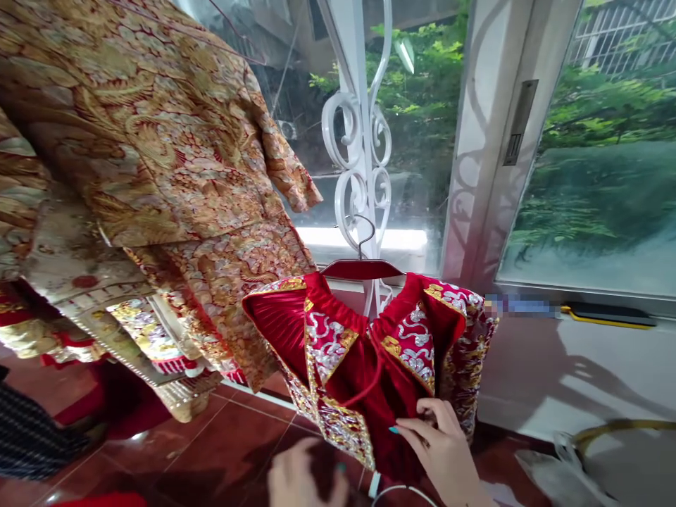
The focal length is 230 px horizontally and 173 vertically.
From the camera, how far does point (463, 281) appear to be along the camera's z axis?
69.4 cm

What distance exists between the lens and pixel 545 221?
6.244ft

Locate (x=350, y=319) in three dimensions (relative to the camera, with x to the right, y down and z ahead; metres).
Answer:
(0.021, 0.138, 0.356)

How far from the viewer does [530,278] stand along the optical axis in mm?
621

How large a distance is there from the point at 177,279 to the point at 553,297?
1.010 meters

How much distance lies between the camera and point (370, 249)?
0.389 meters

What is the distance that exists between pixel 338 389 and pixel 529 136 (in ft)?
2.332

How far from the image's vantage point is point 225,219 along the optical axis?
0.453 metres

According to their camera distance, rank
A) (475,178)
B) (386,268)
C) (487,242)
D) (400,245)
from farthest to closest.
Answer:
(400,245) → (487,242) → (475,178) → (386,268)

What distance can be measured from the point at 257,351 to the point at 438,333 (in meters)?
0.482

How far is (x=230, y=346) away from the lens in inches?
20.72

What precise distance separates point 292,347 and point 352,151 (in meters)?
0.455

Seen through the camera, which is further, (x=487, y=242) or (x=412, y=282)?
(x=487, y=242)

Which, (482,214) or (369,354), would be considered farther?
(482,214)

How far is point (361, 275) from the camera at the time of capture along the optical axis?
34.1 cm

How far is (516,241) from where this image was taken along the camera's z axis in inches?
65.88

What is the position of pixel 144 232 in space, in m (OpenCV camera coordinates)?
(-0.290, -0.042, 0.365)

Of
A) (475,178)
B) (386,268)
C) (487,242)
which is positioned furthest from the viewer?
(487,242)

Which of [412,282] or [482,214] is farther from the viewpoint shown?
[482,214]

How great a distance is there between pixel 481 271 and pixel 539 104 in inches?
20.14

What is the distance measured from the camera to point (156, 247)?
0.405 metres

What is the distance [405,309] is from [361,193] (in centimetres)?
24.0

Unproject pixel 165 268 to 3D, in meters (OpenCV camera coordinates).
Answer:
(-0.299, 0.033, 0.424)
